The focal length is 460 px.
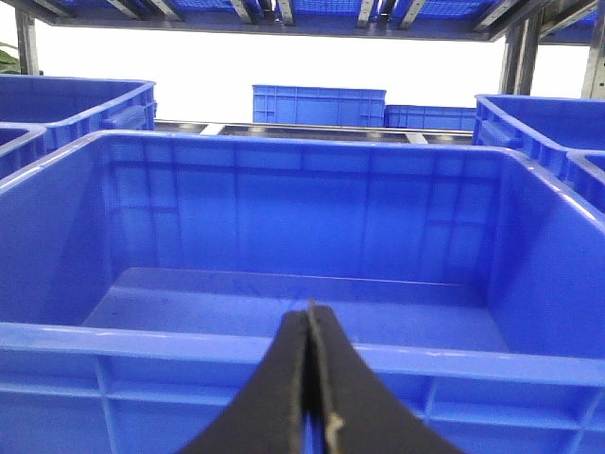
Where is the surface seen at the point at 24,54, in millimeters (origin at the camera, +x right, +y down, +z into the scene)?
(-1156, -678, 1968)

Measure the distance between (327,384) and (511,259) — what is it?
1.343 feet

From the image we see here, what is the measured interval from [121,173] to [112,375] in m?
0.330

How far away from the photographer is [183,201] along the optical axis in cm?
50.2

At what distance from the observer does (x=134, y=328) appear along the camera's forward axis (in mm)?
444

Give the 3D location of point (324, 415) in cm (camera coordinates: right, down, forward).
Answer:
(0.4, 3.1, 7.4)

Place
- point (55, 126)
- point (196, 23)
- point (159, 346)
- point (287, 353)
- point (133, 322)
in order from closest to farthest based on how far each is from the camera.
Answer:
1. point (287, 353)
2. point (159, 346)
3. point (133, 322)
4. point (55, 126)
5. point (196, 23)

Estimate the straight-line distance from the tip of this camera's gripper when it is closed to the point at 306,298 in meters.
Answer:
0.384

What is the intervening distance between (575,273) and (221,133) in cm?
89.8

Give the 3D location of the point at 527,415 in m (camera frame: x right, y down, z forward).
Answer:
(0.096, 0.084, 0.198)

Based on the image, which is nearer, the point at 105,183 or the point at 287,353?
the point at 287,353

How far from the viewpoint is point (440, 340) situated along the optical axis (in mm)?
444

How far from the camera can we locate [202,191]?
0.496 meters

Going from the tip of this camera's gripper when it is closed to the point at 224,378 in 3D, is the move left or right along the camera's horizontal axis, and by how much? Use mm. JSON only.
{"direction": "left", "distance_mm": 35}

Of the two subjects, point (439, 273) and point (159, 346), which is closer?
point (159, 346)

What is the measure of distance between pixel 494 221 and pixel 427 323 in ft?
0.412

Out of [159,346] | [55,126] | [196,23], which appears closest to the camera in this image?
[159,346]

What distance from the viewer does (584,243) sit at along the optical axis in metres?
0.327

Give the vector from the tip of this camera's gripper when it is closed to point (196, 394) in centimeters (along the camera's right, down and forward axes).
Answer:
(-4.8, 4.6, 8.7)

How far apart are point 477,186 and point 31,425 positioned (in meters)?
0.423

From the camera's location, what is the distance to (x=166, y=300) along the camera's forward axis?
0.486 m

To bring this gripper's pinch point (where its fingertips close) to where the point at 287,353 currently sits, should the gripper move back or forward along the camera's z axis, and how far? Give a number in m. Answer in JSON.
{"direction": "back", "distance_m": 0.027}

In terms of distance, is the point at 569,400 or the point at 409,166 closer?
the point at 569,400

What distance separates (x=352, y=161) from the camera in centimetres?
47.5

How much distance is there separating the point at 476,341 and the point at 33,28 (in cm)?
220.7

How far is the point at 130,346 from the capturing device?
7.41 inches

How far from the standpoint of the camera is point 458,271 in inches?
20.46
